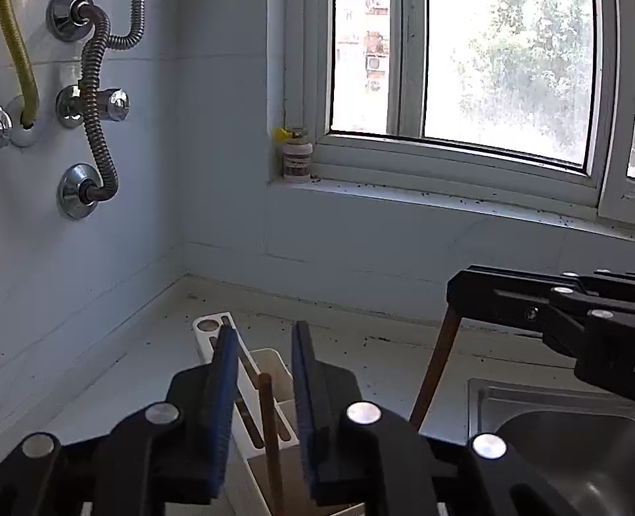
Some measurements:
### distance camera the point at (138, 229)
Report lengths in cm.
52.9 cm

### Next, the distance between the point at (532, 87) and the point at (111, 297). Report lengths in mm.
695 mm

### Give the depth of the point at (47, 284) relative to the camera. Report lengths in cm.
37.8 cm

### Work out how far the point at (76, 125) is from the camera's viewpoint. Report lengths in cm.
37.5 cm

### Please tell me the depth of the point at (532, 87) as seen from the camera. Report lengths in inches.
20.8 in

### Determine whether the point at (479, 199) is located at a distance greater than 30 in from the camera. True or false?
false

